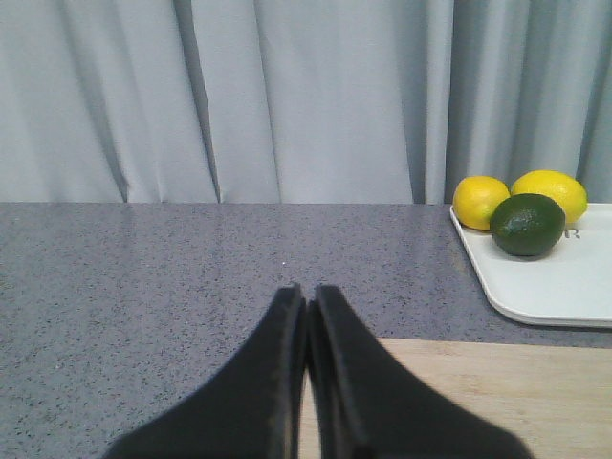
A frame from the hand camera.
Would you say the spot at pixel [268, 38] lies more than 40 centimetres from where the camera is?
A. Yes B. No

A

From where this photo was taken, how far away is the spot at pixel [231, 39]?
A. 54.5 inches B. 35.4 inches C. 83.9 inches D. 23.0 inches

D

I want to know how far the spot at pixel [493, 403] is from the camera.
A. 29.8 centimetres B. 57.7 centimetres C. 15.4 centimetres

A

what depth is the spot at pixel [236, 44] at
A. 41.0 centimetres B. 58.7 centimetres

B

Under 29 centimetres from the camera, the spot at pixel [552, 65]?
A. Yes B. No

B

